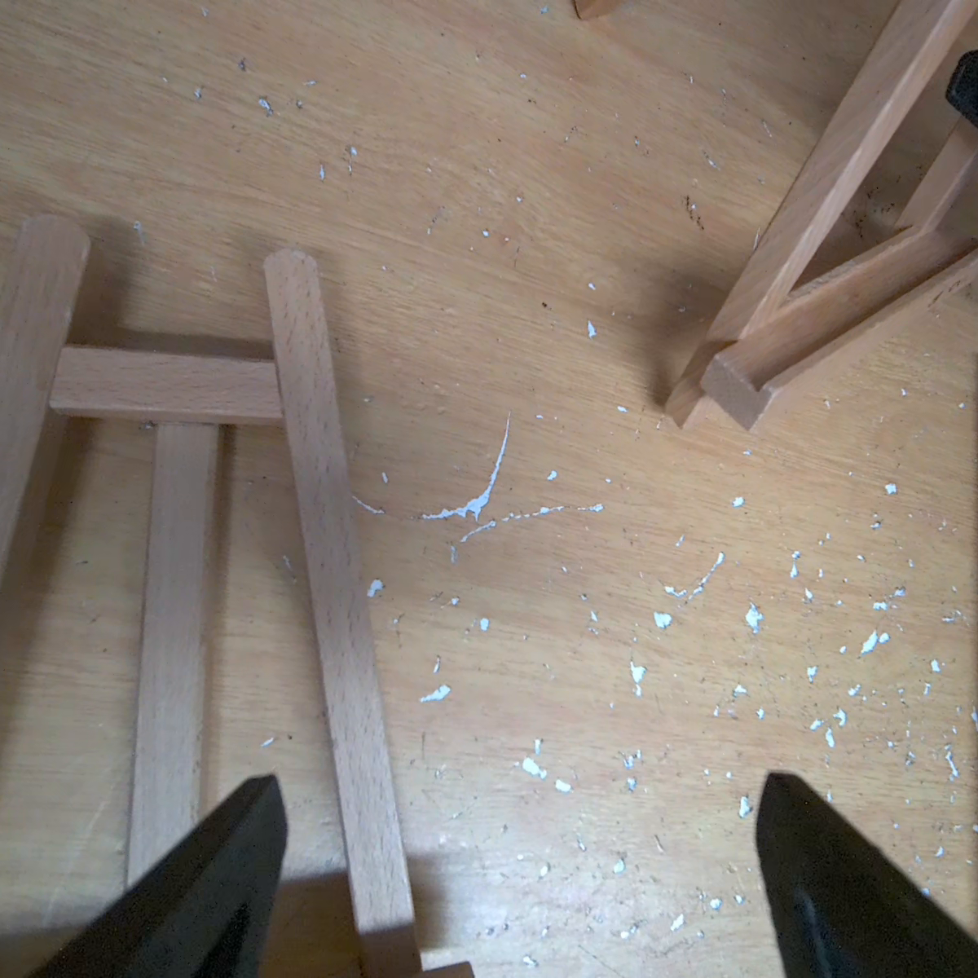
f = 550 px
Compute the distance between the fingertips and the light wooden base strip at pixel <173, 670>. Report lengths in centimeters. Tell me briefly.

Looks like 13.6 cm.

